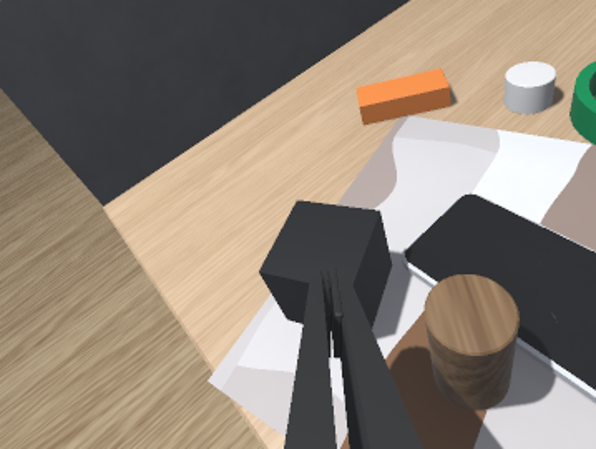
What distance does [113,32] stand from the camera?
0.50 metres

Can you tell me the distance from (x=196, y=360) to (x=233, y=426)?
0.18m

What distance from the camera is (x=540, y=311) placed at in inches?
8.45

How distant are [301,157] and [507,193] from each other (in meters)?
0.16

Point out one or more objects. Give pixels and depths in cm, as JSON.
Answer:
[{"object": "cube", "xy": [327, 246], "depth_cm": 22.4}, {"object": "phone", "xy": [585, 311], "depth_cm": 20.9}, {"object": "cylinder", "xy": [472, 340], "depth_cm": 16.5}, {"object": "block", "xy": [404, 97], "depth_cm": 34.2}]

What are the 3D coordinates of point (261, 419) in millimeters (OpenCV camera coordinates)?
(-18, 99, 230)

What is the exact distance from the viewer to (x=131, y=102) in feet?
1.81

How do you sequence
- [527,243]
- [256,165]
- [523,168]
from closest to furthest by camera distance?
[527,243] → [523,168] → [256,165]

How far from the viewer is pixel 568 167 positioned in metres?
0.28

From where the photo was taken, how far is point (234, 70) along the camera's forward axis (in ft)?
2.02

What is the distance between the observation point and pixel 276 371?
24.4 cm

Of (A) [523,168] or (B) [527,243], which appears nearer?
(B) [527,243]

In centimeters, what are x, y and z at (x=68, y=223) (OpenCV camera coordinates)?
(-76.0, -0.6, 145.1)

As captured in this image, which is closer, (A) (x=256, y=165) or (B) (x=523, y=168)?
(B) (x=523, y=168)

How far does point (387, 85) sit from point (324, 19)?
378 millimetres

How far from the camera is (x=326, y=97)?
1.341 feet

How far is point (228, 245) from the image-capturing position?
31.7 centimetres

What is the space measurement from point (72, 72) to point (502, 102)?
464mm
